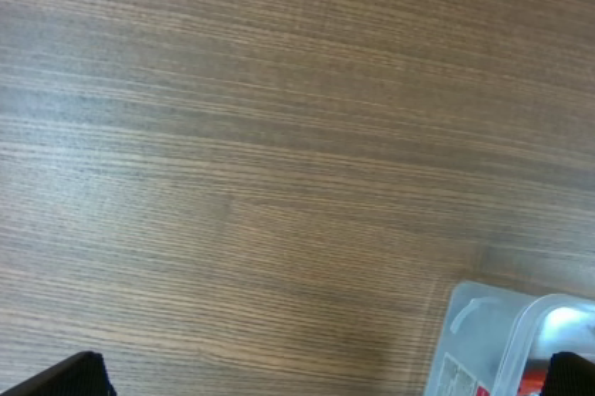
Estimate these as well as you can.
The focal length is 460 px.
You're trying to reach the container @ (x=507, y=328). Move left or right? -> It's right for the container.
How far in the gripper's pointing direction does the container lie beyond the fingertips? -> 9.3 cm along the approach axis.
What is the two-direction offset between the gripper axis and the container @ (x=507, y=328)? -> Move the gripper 8.1 cm to the right and 6.7 cm down.
